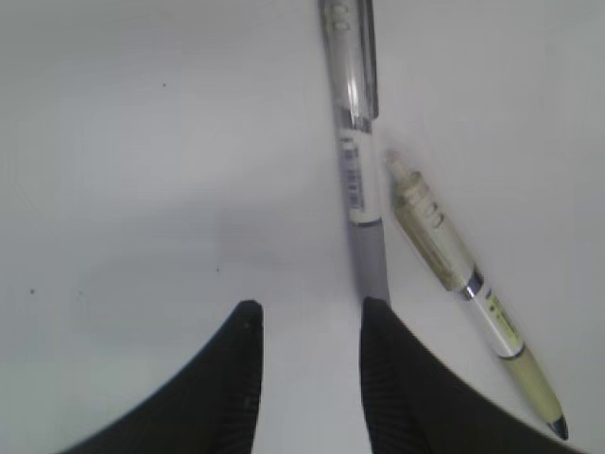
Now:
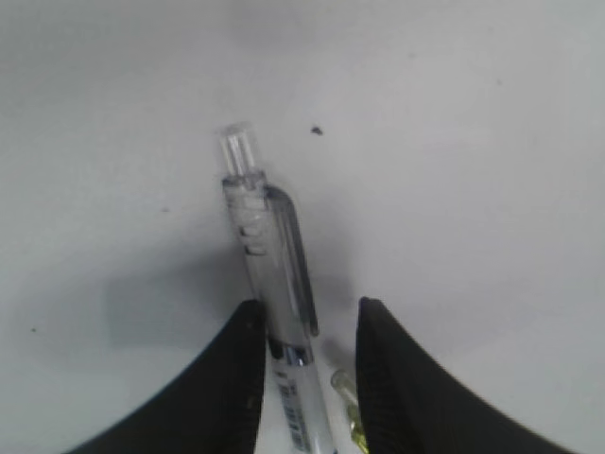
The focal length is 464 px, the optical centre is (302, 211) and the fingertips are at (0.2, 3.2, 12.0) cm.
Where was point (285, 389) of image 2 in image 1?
[350, 152]
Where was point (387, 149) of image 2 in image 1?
out of view
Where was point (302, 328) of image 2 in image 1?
[368, 108]
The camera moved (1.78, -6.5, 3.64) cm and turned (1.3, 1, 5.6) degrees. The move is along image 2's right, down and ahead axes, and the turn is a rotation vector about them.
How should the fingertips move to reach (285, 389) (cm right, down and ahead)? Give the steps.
Same point in image 1: (350, 152)
Lens distortion: small
With the camera's turn undone = (350, 152) rotated by (-1.3, -1, -5.6) degrees = (336, 159)
Shift in y = 159 − 389 = -230 px
Pixels from centre = 159 − 211 = -52 px
Depth = (focal length × move down − pixels from centre × move ahead) ÷ shift = (464 × (-6.5) − (-52) × 3.64) ÷ (-230) = (-3016 − (-189.28)) ÷ (-230) = -2826.72 ÷ (-230) = 12.3 cm
Right of the camera = (x − centre x) × depth ÷ focal length = (285 − 302) × 12.3 ÷ 464 = -0.5 cm
Down from the camera = (y − centre y) × depth ÷ focal length = (389 − 211) × 12.3 ÷ 464 = 4.7 cm
Offset = (right, down, depth) − fingertips = (-0.5, 4.7, 12.3) − (0.2, 3.2, 12.0) = (-0.7, 1.5, 0.3) cm
Between the fingers? maybe
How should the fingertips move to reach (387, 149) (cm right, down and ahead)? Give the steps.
Same point in image 1: out of view, so can't triangulate
Depth ≈ 12.0 cm
Right of the camera = (x − centre x) × depth ÷ focal length = (387 − 302) × 12.0 ÷ 464 = 2.2 cm
Down from the camera = (y − centre y) × depth ÷ focal length = (149 − 211) × 12.0 ÷ 464 = -1.6 cm
Offset = (right, down, depth) − fingertips = (2.2, -1.6, 12.0) − (0.2, 3.2, 12.0) = (2.0, -4.8, 0.0) cm
Between the fingers? no
